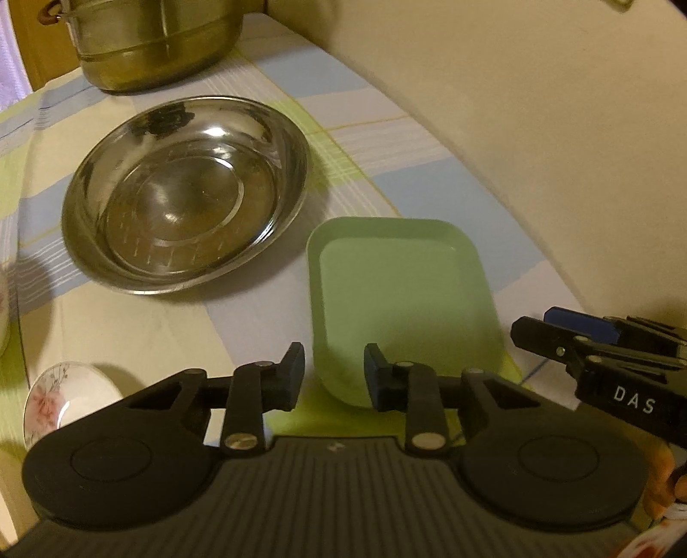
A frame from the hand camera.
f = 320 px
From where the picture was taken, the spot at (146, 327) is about 19.3 cm away.
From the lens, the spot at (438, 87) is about 30.8 cm away.
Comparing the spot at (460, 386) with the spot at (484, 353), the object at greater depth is the spot at (484, 353).
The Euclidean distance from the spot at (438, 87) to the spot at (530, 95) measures 11.7 cm.
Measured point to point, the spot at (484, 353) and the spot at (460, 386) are 14.8 cm apart.
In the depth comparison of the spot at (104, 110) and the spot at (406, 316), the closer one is the spot at (406, 316).
